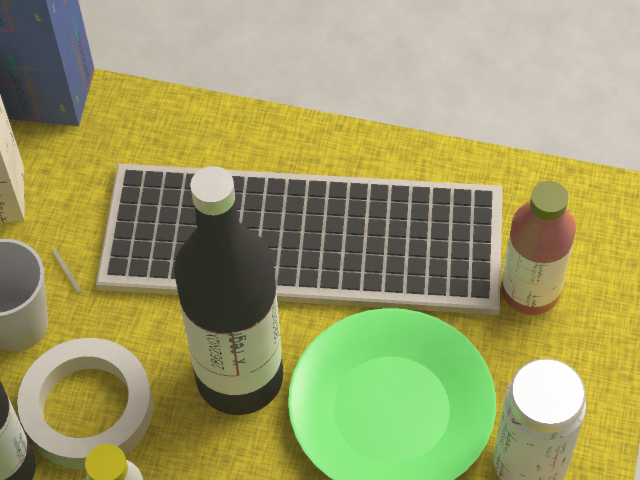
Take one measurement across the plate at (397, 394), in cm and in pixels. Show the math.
True size ≈ 17.3 cm
Edge pixels: (289, 394), (495, 394)
Size in the image = 495 − 289 = 206 px
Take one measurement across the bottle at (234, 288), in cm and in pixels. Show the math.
True size ≈ 7.4 cm
Edge pixels: (179, 297), (275, 283)
Size in the image = √((275 − 179)² + (297 − 283)²) = 97 px
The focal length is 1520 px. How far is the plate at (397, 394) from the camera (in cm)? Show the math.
Distance from the camera = focal length × true size ÷ size in the image = 1520 × 17.3 ÷ 206 = 127.7 cm
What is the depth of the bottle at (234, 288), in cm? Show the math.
Distance from the camera = focal length × true size ÷ size in the image = 1520 × 7.4 ÷ 97 = 116.0 cm
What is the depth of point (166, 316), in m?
1.351
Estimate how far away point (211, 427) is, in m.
1.295
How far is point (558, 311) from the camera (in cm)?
134.6
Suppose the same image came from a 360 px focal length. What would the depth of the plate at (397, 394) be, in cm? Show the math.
Distance from the camera = focal length × true size ÷ size in the image = 360 × 17.3 ÷ 206 = 30.2 cm
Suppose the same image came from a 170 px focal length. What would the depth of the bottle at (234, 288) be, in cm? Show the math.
Distance from the camera = focal length × true size ÷ size in the image = 170 × 7.4 ÷ 97 = 13.0 cm
